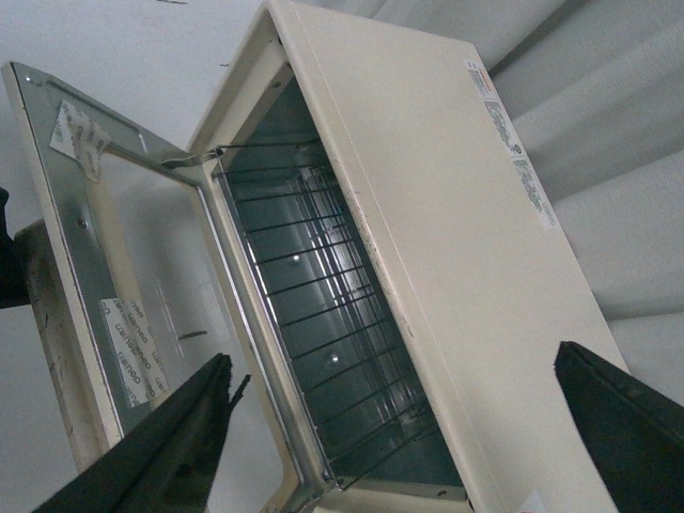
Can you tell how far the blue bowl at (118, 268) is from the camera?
I can't find the blue bowl in this picture.
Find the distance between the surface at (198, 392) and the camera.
around 83 mm
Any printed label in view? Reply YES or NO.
YES
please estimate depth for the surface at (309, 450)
around 313 mm
